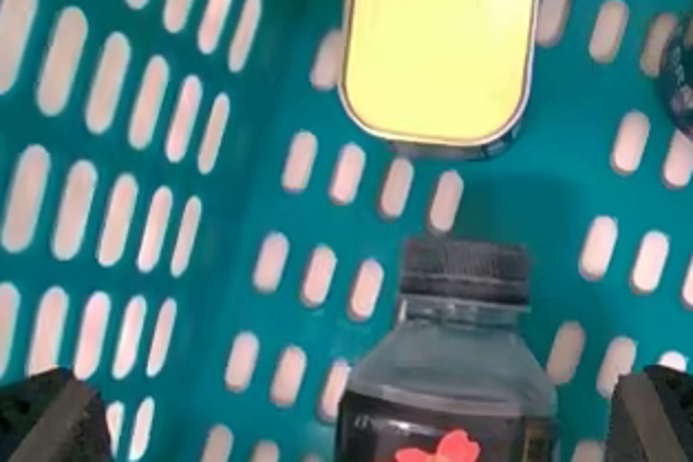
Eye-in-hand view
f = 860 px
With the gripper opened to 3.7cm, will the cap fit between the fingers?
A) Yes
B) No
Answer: A
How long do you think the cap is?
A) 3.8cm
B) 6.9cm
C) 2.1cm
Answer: A
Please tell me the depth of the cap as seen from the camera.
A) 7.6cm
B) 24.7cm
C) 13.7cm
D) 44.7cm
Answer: B
